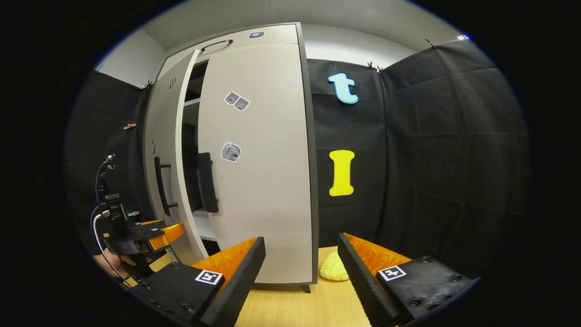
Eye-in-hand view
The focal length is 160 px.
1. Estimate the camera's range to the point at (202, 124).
Maybe 12.6 in.
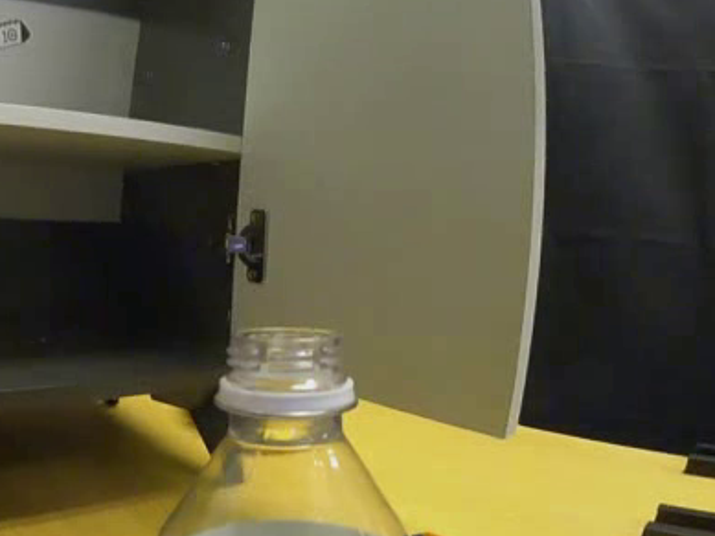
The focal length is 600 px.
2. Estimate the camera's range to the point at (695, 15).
Maybe 39.3 in.
